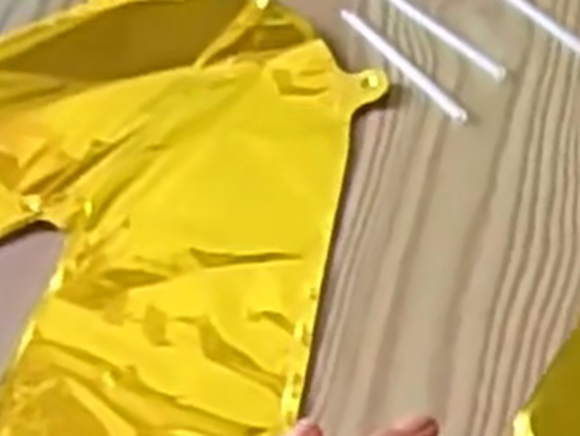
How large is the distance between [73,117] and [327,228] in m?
0.120

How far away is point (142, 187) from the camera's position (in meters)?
0.464

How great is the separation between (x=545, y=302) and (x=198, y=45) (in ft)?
0.626

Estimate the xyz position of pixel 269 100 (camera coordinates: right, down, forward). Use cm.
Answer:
(-0.7, -4.5, 48.2)

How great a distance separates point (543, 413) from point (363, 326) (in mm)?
72

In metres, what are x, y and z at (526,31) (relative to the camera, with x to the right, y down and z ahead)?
(0.094, -0.075, 0.479)

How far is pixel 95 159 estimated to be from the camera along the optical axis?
1.570 ft

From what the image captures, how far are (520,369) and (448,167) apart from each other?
96 millimetres

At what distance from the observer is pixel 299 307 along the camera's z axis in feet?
1.364

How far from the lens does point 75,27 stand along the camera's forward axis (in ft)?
1.718

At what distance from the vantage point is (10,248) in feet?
1.514

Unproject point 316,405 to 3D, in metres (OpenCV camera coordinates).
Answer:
(0.008, 0.060, 0.385)

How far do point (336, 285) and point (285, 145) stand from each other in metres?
0.071

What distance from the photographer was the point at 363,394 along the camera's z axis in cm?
38.3

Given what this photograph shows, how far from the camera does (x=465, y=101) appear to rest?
0.461 m

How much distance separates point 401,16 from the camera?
0.503 meters

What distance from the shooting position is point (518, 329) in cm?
38.8
